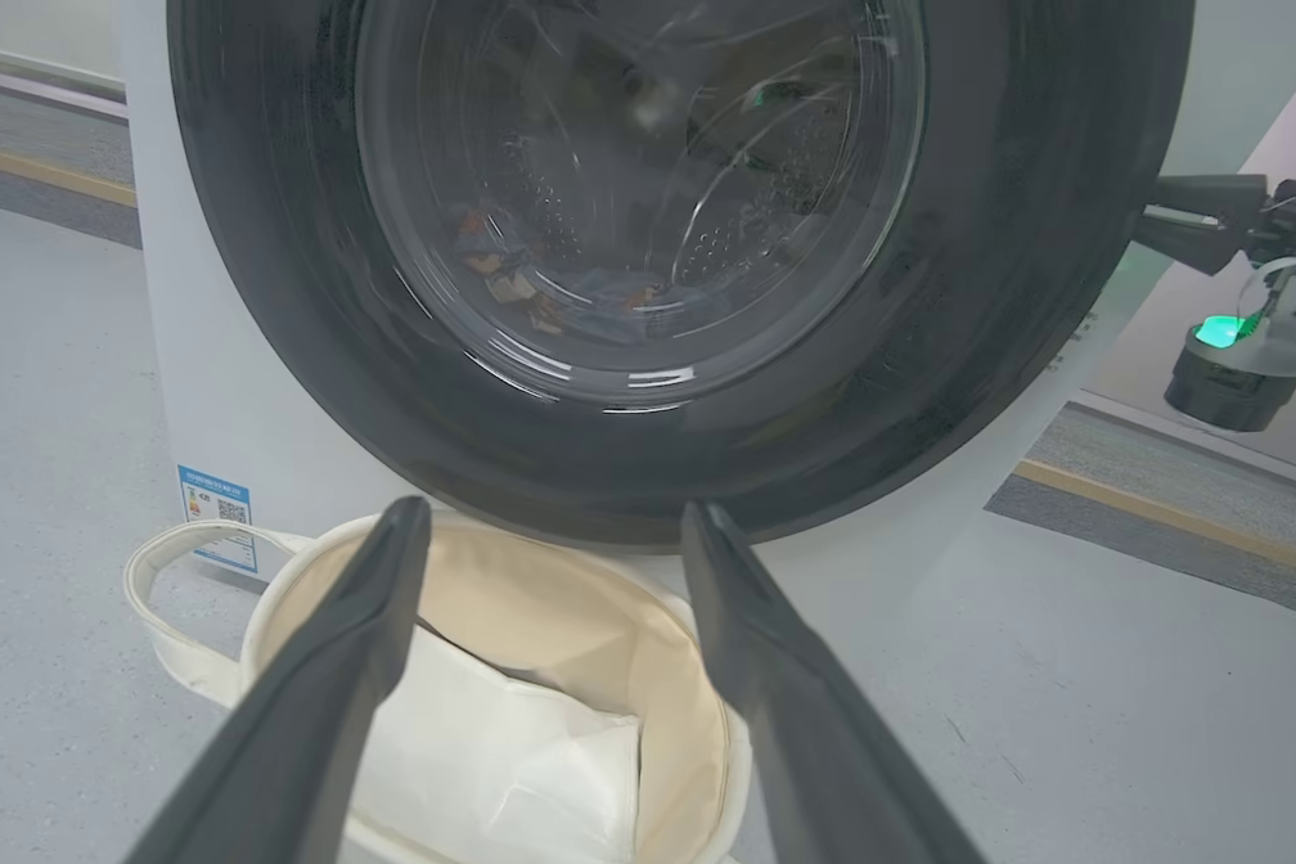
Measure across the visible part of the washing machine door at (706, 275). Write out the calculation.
Real size ~ 46.2 cm
Opposite edges: (232, 275), (1108, 275)
Apparent size = 1108 - 232 = 876 px
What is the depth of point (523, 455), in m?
0.42
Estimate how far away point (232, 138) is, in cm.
33.4
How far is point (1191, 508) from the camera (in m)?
1.07
